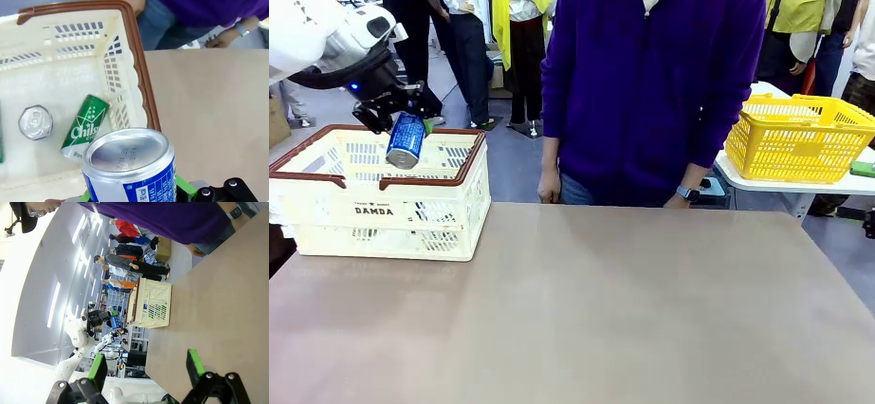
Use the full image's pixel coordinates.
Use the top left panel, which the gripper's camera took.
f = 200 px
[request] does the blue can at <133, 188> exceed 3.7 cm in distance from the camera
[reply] yep
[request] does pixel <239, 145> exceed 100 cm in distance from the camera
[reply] nope
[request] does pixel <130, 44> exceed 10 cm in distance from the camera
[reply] yep
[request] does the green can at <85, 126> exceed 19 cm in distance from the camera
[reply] yep
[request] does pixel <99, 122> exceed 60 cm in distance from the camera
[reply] nope
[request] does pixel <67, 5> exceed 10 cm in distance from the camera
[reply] yep
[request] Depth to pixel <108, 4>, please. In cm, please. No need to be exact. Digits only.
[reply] 26
